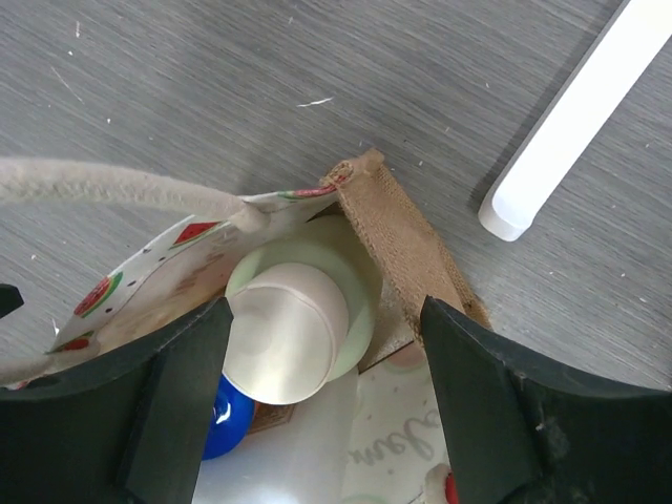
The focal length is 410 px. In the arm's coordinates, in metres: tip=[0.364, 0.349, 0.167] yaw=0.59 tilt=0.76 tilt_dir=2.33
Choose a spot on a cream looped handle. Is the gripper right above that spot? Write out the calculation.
Cream looped handle: at (28, 181)
Going straight down, the gripper lands at: (324, 306)
Gap right in the picture: about -0.050 m
Gap up in the picture: about 0.042 m
Picture right, in the arm's axes = (cos(yaw), sin(yaw)) = (cos(0.59), sin(0.59)) = (0.831, 0.556)
Picture up, in the arm's axes = (-sin(yaw), cos(yaw)) = (-0.556, 0.831)
Move = gap right * picture right + gap up * picture up = -0.050 * (0.831, 0.556) + 0.042 * (-0.556, 0.831) = (-0.065, 0.007) m
Goal = tip + move = (0.364, 0.349) + (-0.065, 0.007) = (0.299, 0.356) m
Distance to move = sqrt((-0.065)^2 + 0.007^2) = 0.065 m
Lined up (within 0.02 m)? 0.065 >= 0.02, so no
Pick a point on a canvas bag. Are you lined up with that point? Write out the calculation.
Canvas bag: at (183, 268)
Going straight down, the gripper lands at: (324, 306)
Gap right in the picture: about -0.075 m
Gap up in the picture: about 0.006 m
Picture right, in the arm's axes = (cos(yaw), sin(yaw)) = (cos(0.59), sin(0.59)) = (0.831, 0.556)
Picture up, in the arm's axes = (-sin(yaw), cos(yaw)) = (-0.556, 0.831)
Move = gap right * picture right + gap up * picture up = -0.075 * (0.831, 0.556) + 0.006 * (-0.556, 0.831) = (-0.066, -0.037) m
Goal = tip + move = (0.364, 0.349) + (-0.066, -0.037) = (0.298, 0.312) m
Distance to move = sqrt((-0.066)^2 + (-0.037)^2) = 0.076 m
Lined up (within 0.02 m)? 0.076 >= 0.02, so no
